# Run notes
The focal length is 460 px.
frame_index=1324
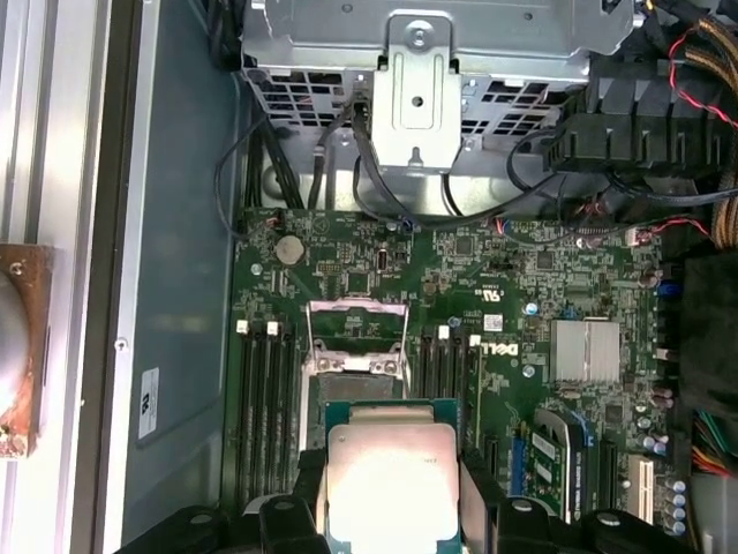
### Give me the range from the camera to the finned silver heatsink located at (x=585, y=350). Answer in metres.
0.312

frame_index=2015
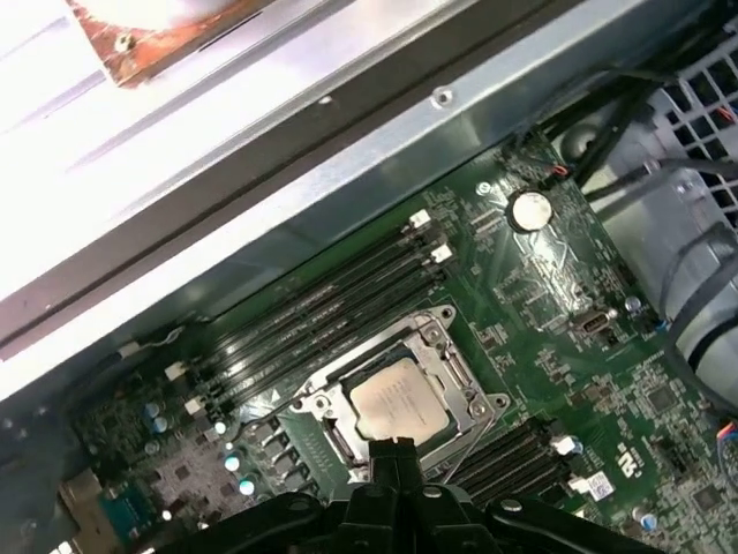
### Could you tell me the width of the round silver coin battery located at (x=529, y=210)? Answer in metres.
0.023

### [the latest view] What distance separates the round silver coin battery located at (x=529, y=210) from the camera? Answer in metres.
0.240

